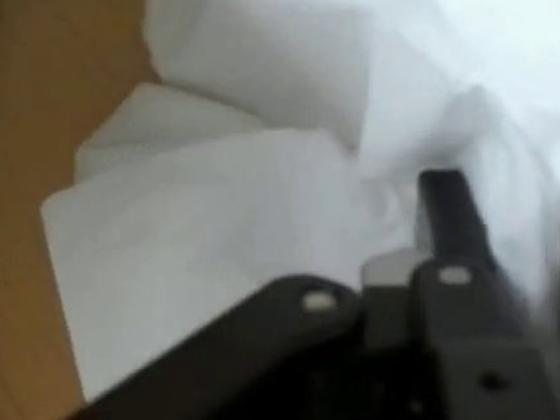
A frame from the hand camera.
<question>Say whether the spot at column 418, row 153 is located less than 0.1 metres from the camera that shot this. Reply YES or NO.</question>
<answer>NO</answer>
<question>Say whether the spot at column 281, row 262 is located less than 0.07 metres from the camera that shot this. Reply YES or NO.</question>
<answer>NO</answer>
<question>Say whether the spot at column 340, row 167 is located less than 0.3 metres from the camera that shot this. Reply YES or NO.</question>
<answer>YES</answer>
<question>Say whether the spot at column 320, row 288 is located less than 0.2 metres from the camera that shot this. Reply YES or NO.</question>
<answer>YES</answer>
